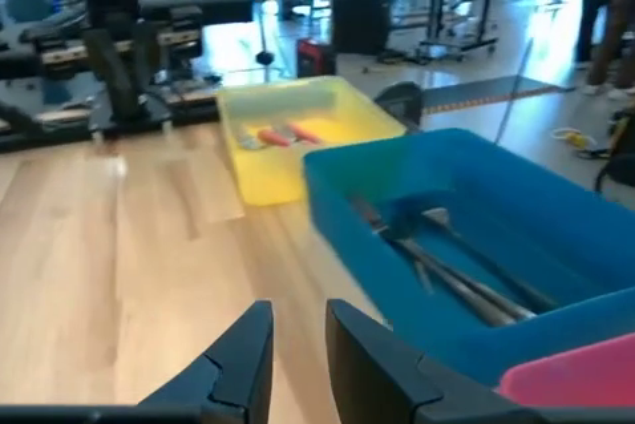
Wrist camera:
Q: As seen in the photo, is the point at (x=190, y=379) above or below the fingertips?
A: In the photo, the point at (x=190, y=379) is below the fingertips.
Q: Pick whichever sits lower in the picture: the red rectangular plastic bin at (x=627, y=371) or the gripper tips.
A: In the picture, the red rectangular plastic bin at (x=627, y=371) appears lower than the gripper tips.
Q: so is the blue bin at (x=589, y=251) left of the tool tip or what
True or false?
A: false
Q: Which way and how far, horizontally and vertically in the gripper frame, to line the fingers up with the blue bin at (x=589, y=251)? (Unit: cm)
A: Move the gripper 24.6 cm right and 6.9 cm down.
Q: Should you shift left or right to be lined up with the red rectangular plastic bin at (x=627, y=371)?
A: Right.
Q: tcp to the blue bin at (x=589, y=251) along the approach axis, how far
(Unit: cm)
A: About 21.6 cm along the axis.
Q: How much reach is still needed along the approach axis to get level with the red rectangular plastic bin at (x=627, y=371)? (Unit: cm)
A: Roughly 9.3 cm ahead of the tips.
